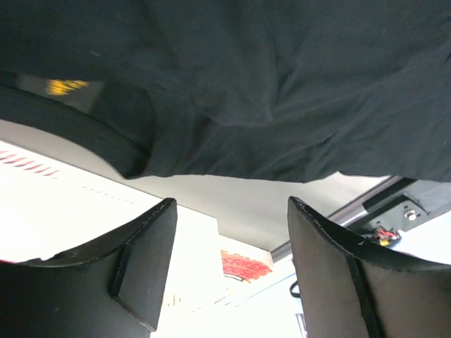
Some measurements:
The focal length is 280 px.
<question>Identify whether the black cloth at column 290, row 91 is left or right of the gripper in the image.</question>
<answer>Going by the photo, right.</answer>
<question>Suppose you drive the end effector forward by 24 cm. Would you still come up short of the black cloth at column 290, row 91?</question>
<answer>no</answer>
